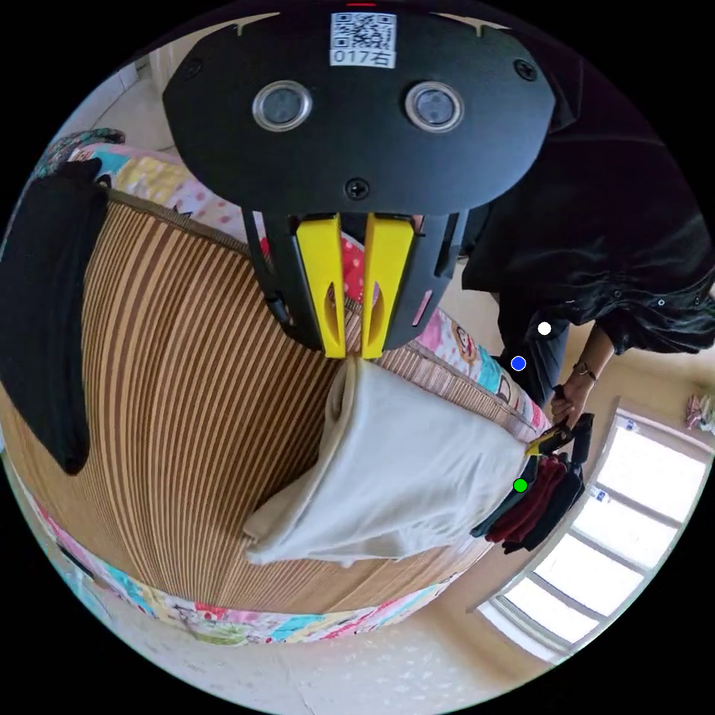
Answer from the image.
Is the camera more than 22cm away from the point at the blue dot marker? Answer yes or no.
yes
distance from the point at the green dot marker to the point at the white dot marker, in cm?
approx 43.5cm
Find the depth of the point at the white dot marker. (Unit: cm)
That's 37.7cm.
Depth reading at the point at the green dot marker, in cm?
41.2cm, roughly.
